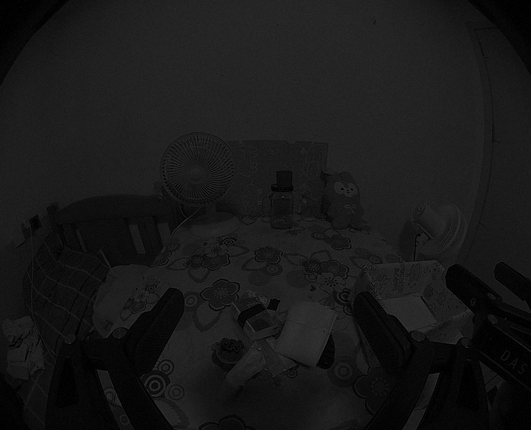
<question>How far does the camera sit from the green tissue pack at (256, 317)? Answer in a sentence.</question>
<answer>The distance from the camera to the green tissue pack at (256, 317) is 27.5 centimetres.</answer>
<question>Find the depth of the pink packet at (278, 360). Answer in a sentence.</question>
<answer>The depth of the pink packet at (278, 360) is 24.3 centimetres.</answer>
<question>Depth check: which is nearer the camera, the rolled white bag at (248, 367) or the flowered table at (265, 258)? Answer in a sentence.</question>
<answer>Depth-wise, of the rolled white bag at (248, 367) and the flowered table at (265, 258), the nearer is the rolled white bag.</answer>
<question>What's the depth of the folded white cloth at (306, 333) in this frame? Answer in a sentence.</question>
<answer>The folded white cloth at (306, 333) sits 24.5 centimetres from the camera.</answer>
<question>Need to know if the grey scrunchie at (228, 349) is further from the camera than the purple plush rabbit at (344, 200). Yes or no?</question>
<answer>no</answer>
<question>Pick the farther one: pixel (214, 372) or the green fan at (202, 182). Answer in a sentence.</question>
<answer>Seen from the camera, of pixel (214, 372) and the green fan at (202, 182) the further one is the green fan at (202, 182).</answer>
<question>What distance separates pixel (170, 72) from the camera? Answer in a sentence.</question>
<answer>In this image, the depth of pixel (170, 72) is roughly 57.0 centimetres.</answer>
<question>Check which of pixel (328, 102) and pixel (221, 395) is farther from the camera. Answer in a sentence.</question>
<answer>For pixel (328, 102) versus pixel (221, 395), the deeper object is pixel (328, 102).</answer>
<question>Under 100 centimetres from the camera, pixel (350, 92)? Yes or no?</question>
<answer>yes</answer>
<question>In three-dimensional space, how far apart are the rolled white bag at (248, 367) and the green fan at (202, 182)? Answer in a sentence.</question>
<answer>The rolled white bag at (248, 367) and the green fan at (202, 182) are 44.2 centimetres apart.</answer>
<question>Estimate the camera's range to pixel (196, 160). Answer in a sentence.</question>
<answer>Seen from the camera, pixel (196, 160) lies at a depth of 49.4 centimetres.</answer>
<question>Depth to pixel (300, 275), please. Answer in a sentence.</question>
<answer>Pixel (300, 275) appears at a camera distance of 44.6 centimetres.</answer>
